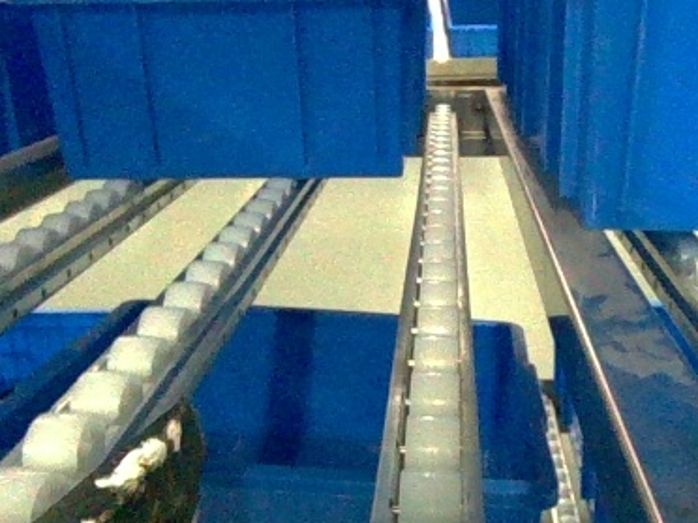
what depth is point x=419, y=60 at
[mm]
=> ~702 mm
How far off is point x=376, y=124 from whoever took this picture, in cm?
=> ~67.6 cm
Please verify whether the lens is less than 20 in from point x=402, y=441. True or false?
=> true
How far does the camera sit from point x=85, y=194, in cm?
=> ~75.2 cm
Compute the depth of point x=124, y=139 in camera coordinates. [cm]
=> ~70.5 cm
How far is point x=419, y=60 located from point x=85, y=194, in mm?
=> ~338 mm
